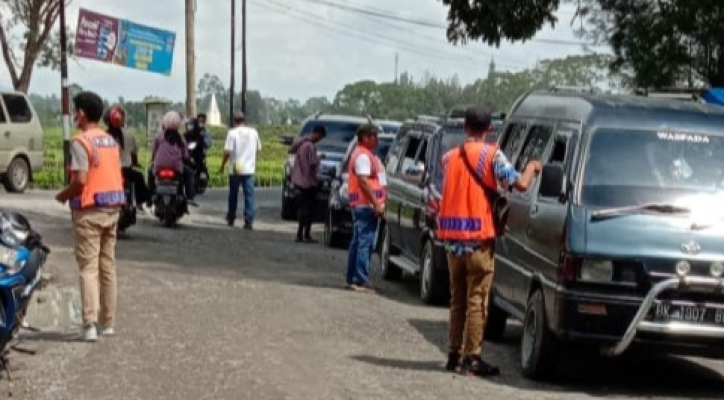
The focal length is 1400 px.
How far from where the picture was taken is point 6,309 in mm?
8883

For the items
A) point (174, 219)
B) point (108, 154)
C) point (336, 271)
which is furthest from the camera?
point (174, 219)

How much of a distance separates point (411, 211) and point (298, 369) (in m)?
5.29

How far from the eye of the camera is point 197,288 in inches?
578

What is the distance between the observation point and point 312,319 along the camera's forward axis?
41.8 ft

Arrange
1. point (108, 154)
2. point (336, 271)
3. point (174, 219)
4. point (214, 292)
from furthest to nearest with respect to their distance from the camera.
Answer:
point (174, 219) > point (336, 271) > point (214, 292) > point (108, 154)

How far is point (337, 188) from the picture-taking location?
20391 mm

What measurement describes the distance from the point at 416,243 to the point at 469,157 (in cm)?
494

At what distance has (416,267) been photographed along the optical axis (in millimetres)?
15039

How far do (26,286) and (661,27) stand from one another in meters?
15.1

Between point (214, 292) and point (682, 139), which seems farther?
point (214, 292)

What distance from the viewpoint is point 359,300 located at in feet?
47.2

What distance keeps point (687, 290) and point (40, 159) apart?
2372 cm

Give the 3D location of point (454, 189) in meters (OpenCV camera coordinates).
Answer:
(0.67, -0.07, 10.19)

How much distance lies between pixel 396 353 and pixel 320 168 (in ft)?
42.0

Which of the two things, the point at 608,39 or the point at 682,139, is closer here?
the point at 682,139

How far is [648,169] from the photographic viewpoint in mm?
10328

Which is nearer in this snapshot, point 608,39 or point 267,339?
point 267,339

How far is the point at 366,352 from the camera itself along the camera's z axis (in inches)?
437

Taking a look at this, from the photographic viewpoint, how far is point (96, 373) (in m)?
9.80

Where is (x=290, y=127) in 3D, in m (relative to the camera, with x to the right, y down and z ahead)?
(-3.78, -3.82, 74.12)

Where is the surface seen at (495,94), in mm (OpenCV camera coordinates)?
(5179, -4087, 54406)

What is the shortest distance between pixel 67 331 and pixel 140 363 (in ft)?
5.14
